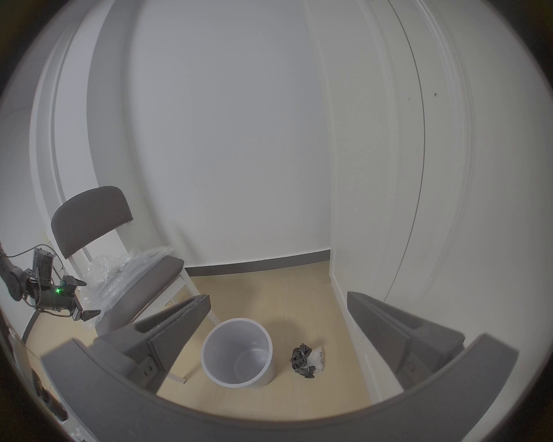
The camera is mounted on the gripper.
less depth (the surface at (x=353, y=189) vs the surface at (x=239, y=219)) = surface at (x=353, y=189)
spatial distance the surface at (x=353, y=189) to the surface at (x=202, y=280) (mm) = 1086
the surface at (x=217, y=105) observed depth (mm) = 563
Distance (the surface at (x=217, y=105), the surface at (x=293, y=274)) (mm) = 1035
camera distance difference the surface at (x=293, y=274) vs the surface at (x=175, y=127) (mm) = 337
